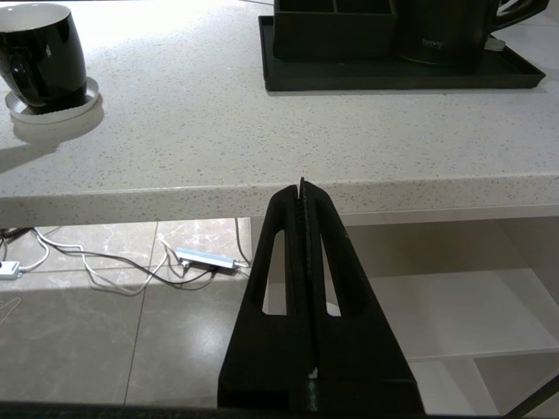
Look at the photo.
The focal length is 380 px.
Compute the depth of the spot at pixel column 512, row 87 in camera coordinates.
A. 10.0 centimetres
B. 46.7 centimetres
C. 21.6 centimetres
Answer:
B
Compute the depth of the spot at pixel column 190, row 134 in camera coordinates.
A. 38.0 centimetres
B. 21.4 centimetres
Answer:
A
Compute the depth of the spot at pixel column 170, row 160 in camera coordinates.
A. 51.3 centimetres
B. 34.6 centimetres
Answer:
B
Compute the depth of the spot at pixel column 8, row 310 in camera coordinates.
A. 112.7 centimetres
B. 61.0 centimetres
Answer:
A
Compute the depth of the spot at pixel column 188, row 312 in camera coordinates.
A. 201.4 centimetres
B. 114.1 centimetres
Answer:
B
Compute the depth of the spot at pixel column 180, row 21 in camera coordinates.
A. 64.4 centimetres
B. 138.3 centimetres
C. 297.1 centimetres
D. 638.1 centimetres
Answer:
A
